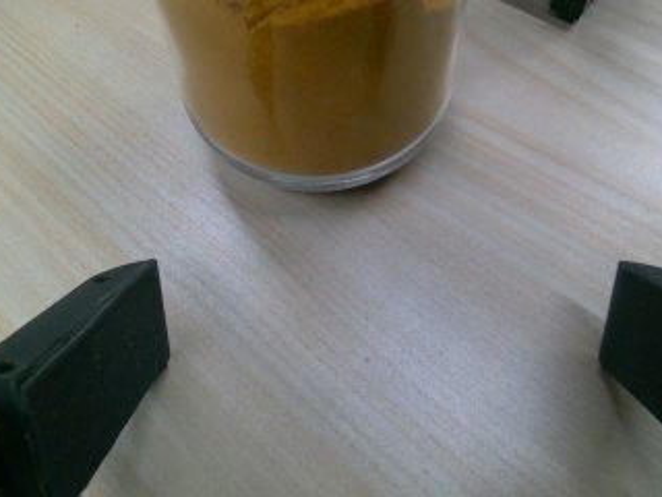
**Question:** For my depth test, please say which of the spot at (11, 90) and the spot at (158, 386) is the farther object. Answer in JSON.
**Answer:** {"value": "spot at (11, 90)"}

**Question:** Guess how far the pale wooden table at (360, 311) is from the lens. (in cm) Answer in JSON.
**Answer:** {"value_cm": 11.7}

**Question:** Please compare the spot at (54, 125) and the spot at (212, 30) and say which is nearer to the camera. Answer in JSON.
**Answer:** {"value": "spot at (212, 30)"}

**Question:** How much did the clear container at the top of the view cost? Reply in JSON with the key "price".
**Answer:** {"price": "can't tell from the photo"}

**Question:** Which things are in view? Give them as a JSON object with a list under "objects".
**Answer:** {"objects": ["clear container of yellow-brown powder", "pale wood-grain surface", "two dark gripper fingers", "small dark object at the top right edge"]}

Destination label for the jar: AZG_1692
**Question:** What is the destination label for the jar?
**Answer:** AZG_1692

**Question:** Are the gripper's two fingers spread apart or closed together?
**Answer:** The gripper's fingers are spread apart.

